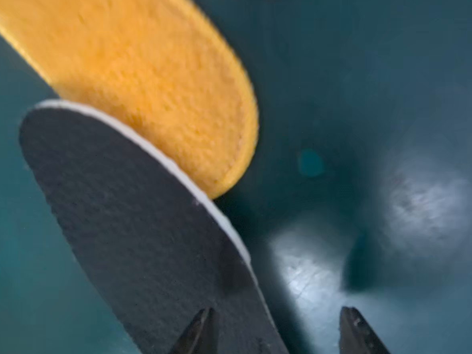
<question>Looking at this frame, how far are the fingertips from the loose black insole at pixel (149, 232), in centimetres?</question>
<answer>6.2 cm</answer>
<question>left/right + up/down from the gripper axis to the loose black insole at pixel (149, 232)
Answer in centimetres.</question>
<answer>left: 5.3 cm / up: 2.0 cm</answer>
